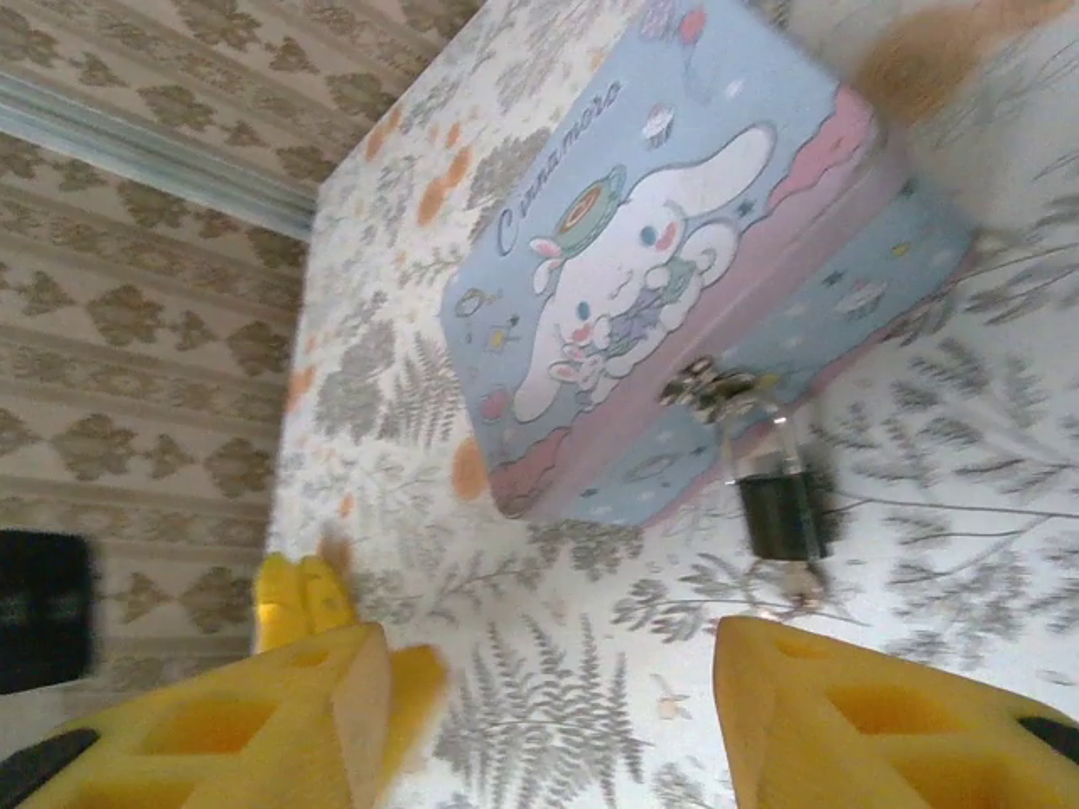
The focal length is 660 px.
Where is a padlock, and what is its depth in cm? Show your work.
Location: (781, 506)
Edge pixels: (739, 393), (799, 561)
Apparent size = √((799 − 739)² + (561 − 393)²) = 178 px
Real size ≈ 5.9 cm
Depth = focal length × real size ÷ apparent size = 660 × 5.9 ÷ 178 = 21.9 cm
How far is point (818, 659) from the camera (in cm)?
7.6
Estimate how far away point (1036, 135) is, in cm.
20.0
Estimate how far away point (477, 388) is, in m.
0.274
